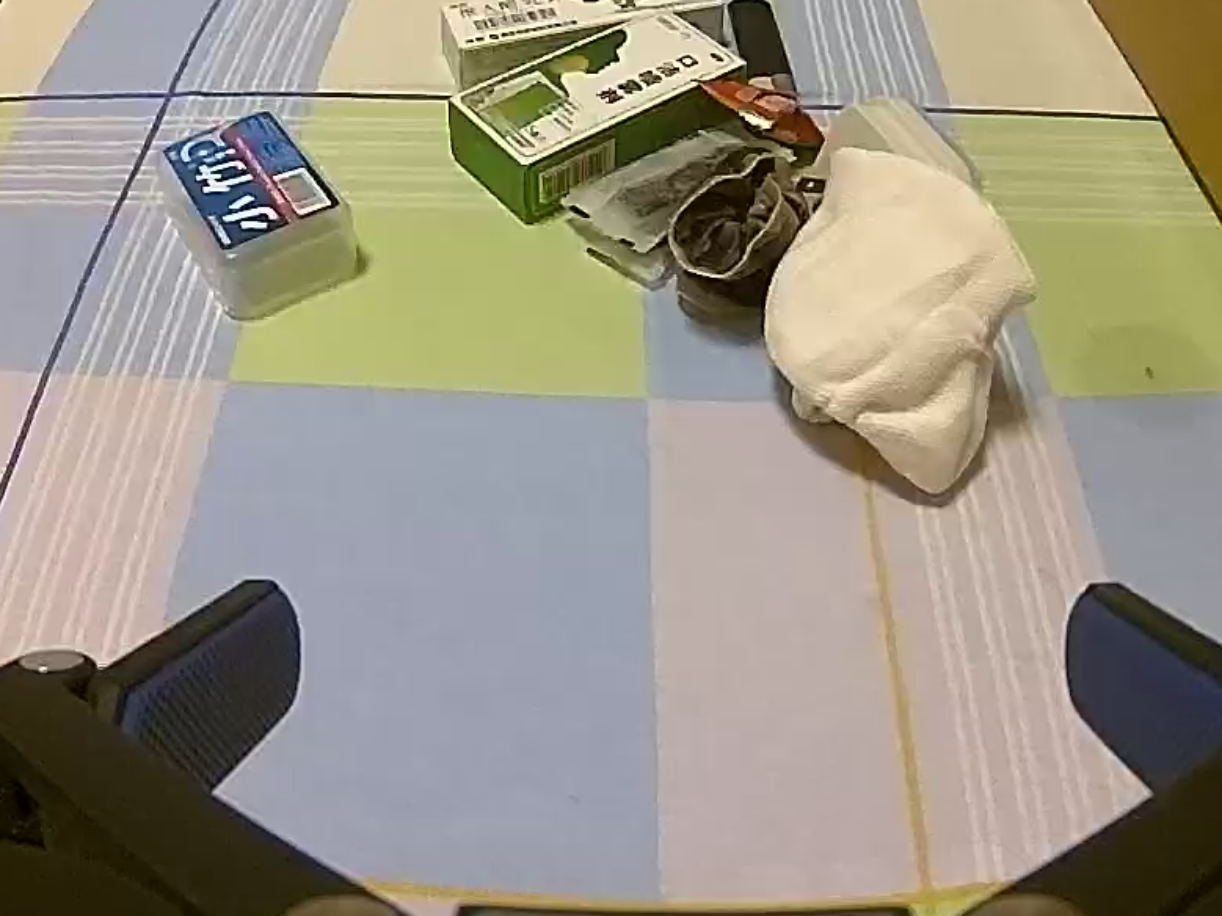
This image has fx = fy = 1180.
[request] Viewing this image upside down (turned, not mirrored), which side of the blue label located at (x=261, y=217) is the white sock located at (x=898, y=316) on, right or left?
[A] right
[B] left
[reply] [B]
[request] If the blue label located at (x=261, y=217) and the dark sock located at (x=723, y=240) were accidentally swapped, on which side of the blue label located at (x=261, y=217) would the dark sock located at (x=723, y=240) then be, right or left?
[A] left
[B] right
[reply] [A]
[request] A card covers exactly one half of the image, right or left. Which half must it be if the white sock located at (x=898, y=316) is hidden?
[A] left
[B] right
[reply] [B]
